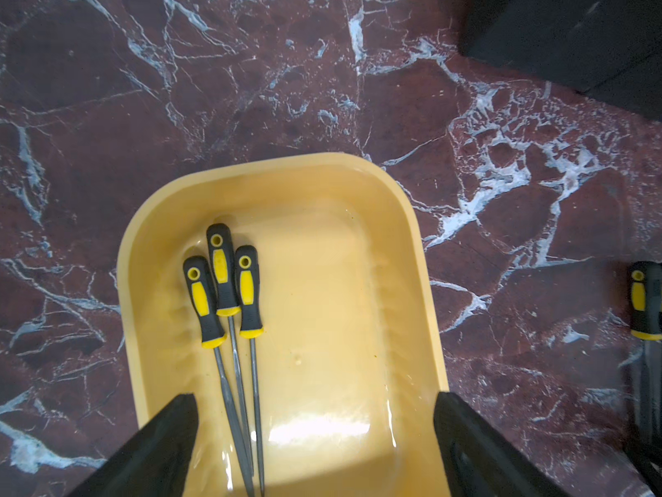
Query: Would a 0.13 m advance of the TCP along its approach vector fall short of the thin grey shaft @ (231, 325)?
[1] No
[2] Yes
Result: [1]
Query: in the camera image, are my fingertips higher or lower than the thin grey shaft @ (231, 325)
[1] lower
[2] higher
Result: [1]
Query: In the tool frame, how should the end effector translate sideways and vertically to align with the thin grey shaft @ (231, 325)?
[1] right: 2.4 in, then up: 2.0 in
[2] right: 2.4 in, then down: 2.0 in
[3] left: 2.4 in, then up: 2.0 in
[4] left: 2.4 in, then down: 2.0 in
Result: [4]
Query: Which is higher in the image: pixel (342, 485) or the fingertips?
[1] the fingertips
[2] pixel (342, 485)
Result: [1]
